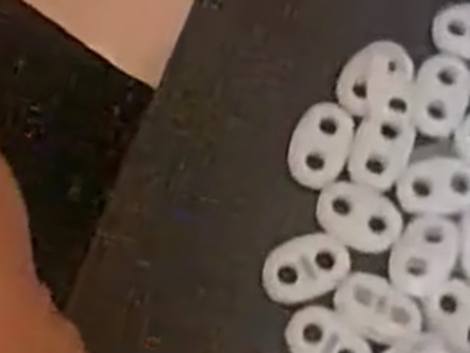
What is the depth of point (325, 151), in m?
0.284
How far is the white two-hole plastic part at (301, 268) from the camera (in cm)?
27.4
